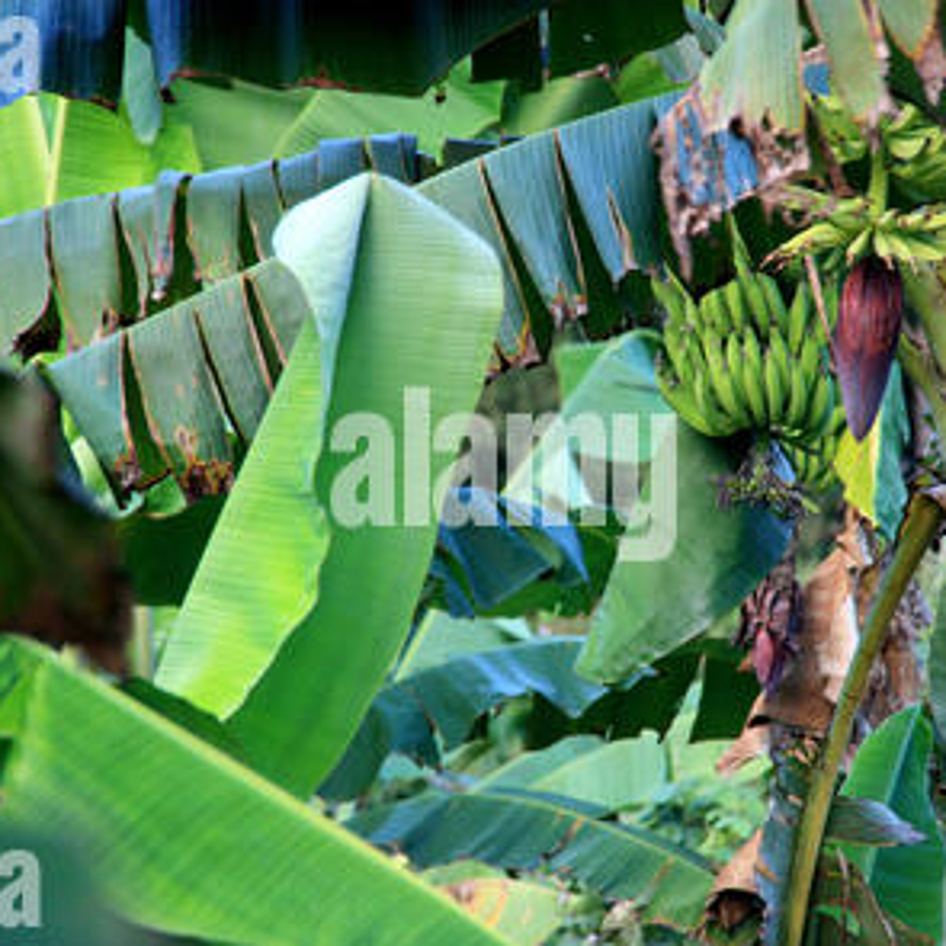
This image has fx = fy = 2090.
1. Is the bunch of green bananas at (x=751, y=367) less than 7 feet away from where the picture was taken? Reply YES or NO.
NO
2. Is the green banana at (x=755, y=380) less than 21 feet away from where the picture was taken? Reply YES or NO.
YES
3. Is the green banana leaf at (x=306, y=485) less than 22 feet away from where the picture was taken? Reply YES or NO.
YES
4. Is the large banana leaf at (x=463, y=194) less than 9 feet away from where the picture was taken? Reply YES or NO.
NO
